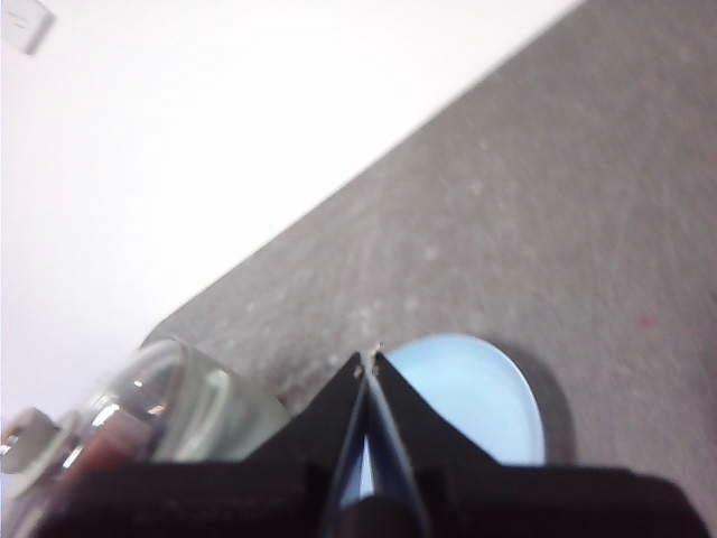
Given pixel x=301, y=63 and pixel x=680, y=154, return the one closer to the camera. pixel x=680, y=154
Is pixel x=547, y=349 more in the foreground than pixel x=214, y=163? yes
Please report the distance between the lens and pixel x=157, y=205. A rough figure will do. approx. 0.94 m
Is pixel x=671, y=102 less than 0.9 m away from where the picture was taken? yes
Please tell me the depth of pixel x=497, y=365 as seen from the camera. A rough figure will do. approx. 0.33 m
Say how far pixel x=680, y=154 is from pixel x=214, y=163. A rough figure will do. approx. 0.71 m
